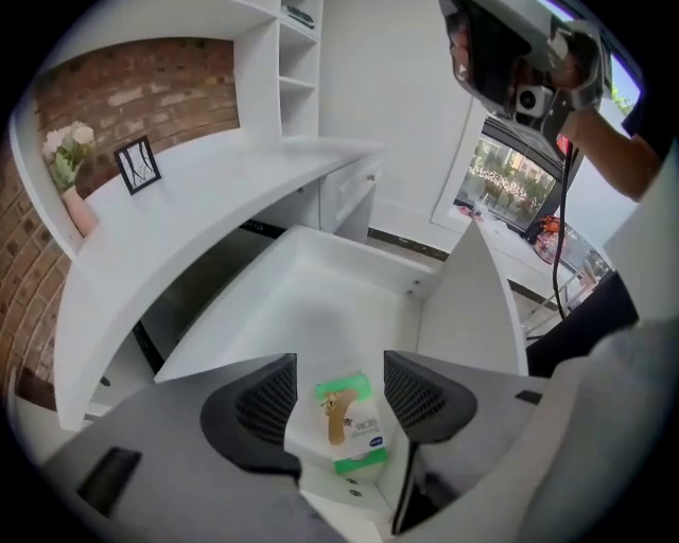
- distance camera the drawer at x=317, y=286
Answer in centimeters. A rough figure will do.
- Its depth is about 28 centimeters.
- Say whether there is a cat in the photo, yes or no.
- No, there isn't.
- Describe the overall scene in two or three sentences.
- A gripper with two dark, padded fingers reaches toward a white piece of furniture in a bright room with a brick wall section and a window. Shelves and a few decorations are visible in the background. At the upper right, a person's arm is next to a handheld device with a cable.
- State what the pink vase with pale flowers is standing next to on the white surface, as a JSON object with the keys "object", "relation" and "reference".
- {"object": "pink vase with pale flowers", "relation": "next to", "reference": "black picture frame"}
